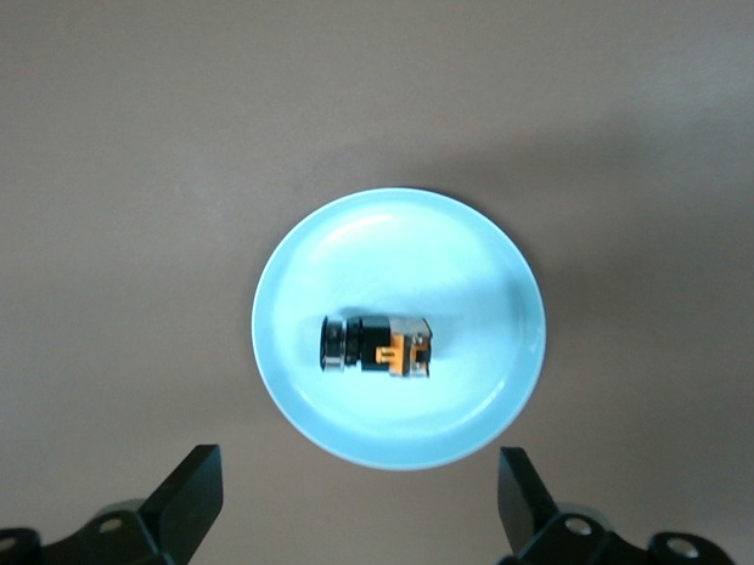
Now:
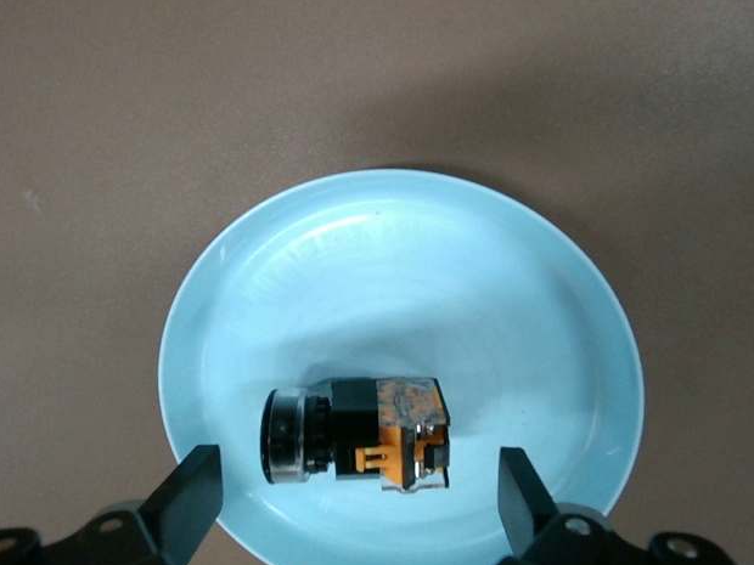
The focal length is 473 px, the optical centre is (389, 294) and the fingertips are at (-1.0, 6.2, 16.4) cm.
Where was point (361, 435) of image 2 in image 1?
[380, 339]
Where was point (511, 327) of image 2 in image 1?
[471, 289]
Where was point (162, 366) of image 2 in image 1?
[256, 301]
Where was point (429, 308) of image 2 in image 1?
[424, 274]
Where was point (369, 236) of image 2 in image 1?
[390, 228]
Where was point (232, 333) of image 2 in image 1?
[300, 283]
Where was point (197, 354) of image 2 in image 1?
[277, 294]
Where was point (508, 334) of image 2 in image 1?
[470, 293]
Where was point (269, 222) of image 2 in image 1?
[330, 216]
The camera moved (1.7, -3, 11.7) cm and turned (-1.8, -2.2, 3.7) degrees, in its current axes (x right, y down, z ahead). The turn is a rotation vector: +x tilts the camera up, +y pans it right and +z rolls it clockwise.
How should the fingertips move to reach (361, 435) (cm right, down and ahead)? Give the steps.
In image 1: (380, 339)
Lens distortion: small
Without the rotation = (380, 339) rotated by (1.8, 2.2, -3.7) degrees = (401, 324)
Shift in y = 324 − 435 = -111 px
Pixels from centre = 324 − 294 = 30 px
Depth = (focal length × move down − pixels from centre × move ahead) / shift = (473 × (-3) − 30 × 11.7) / (-111) = (-1419 − 351) / (-111) = -1770 / (-111) = 15.9 cm
Right of the camera = (x − centre x) × depth / focal length = (361 − 389) × 15.9 / 473 = -0.9 cm
Down from the camera = (y − centre y) × depth / focal length = (435 − 294) × 15.9 / 473 = 4.7 cm
Offset = (right, down, depth) − fingertips = (-0.9, 4.7, 15.9) − (-1.0, 6.2, 16.4) = (0.1, -1.5, -0.5) cm
Is that point where the fingertips would close? maybe
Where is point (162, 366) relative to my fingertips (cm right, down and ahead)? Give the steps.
In image 1: (256, 301)
Lens distortion: small
Without the rotation = (256, 301) rotated by (1.8, 2.2, -3.7) degrees = (276, 294)
Shift in x = 276 − 162 = 114 px
Pixels from centre = 276 − 389 = -113 px
Depth = (focal length × move right − pixels from centre × move ahead) / shift = (473 × 1.7 − (-113) × 11.7) / 114 = (804.1 − (-1322.1)) / 114 = 2126.2 / 114 = 18.7 cm
Right of the camera = (x − centre x) × depth / focal length = (162 − 389) × 18.7 / 473 = -9.0 cm
Down from the camera = (y − centre y) × depth / focal length = (366 − 294) × 18.7 / 473 = 2.8 cm
Offset = (right, down, depth) − fingertips = (-9.0, 2.8, 18.7) − (-1.0, 6.2, 16.4) = (-8.0, -3.4, 2.3) cm
Is that point where the fingertips would close? no
